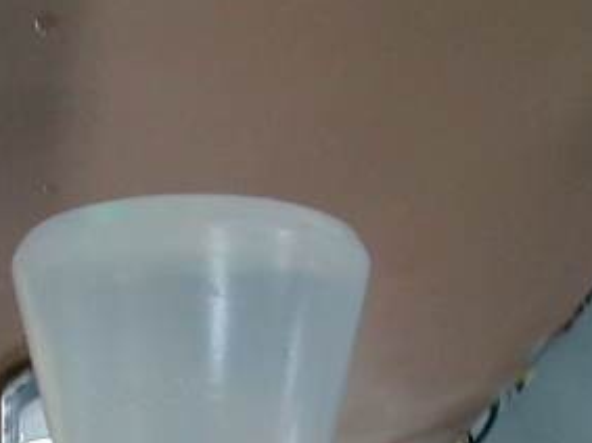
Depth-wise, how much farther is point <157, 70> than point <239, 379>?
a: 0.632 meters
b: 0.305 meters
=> b
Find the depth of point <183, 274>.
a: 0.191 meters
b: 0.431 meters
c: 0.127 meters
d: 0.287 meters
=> c
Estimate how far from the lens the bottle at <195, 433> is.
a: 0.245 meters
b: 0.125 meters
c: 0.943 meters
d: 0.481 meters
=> b
